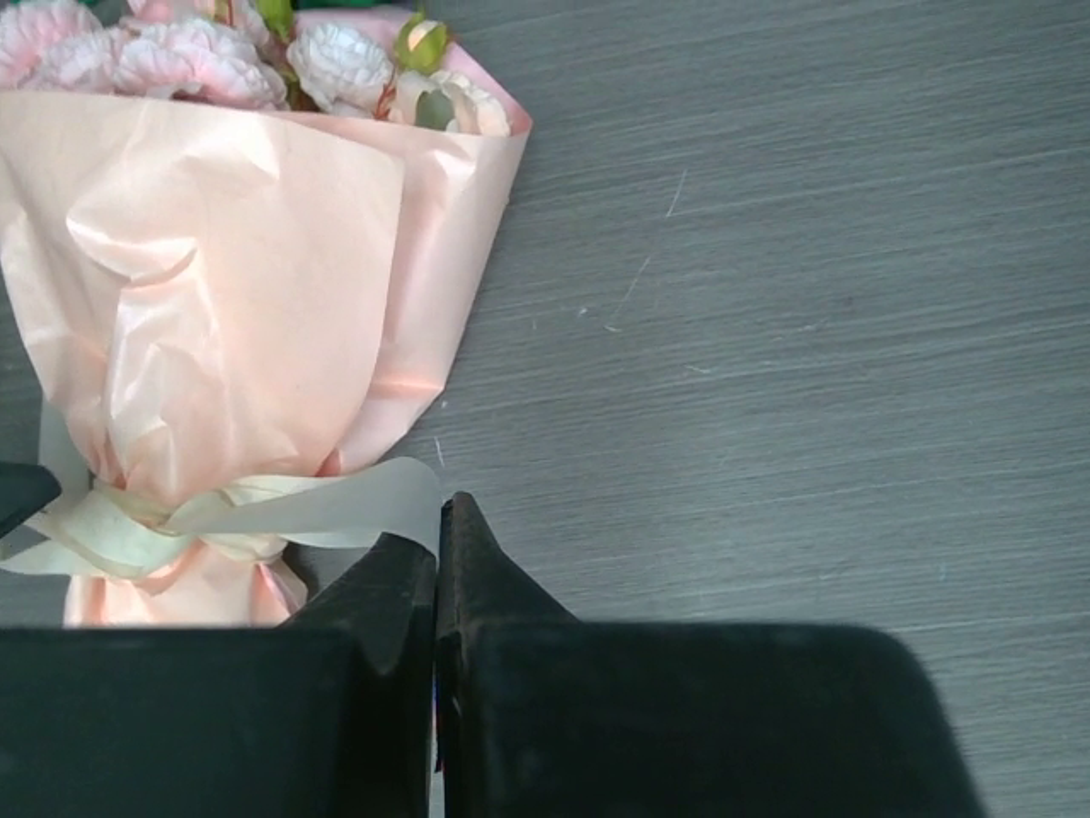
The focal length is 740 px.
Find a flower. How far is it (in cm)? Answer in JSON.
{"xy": [341, 63], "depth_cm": 34.6}
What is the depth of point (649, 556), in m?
0.36
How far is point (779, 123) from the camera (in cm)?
38.7
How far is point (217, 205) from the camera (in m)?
0.32
